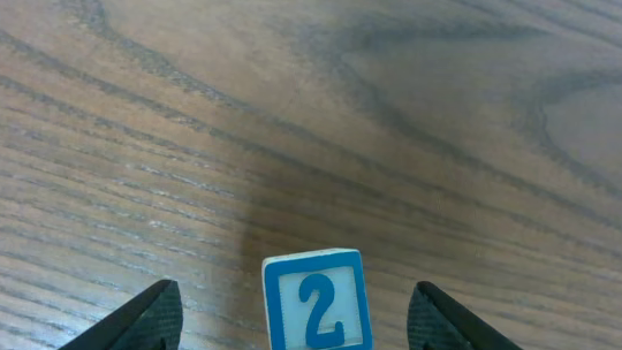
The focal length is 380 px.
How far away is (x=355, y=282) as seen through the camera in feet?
0.368

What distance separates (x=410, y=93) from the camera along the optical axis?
6.29 inches

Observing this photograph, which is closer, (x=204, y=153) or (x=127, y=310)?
(x=127, y=310)

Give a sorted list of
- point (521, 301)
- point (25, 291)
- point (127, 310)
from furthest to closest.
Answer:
1. point (521, 301)
2. point (25, 291)
3. point (127, 310)

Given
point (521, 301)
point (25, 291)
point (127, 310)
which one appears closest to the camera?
point (127, 310)

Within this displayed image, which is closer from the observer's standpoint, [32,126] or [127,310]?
[127,310]

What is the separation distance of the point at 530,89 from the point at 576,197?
0.050m

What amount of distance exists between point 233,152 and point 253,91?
0.027 metres

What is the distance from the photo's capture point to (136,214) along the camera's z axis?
0.135 meters

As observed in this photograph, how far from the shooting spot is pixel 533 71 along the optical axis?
170mm

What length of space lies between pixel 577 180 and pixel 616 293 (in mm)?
47

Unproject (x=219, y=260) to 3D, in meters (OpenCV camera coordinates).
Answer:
(-0.034, 0.032, 0.137)

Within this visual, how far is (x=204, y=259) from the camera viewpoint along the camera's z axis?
0.136m

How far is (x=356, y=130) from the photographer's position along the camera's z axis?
153mm

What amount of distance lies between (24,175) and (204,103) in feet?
0.234

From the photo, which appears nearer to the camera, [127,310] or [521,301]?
[127,310]

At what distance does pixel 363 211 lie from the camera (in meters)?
0.148

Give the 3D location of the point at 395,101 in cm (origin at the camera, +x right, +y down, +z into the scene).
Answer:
(3.5, -3.1, 15.8)

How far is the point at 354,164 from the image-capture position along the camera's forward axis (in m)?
0.151

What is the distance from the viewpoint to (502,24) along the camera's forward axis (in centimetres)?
17.3

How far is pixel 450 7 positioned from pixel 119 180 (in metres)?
0.160

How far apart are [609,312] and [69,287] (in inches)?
8.12

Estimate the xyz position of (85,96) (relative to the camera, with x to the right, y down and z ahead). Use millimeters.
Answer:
(-88, -31, 140)
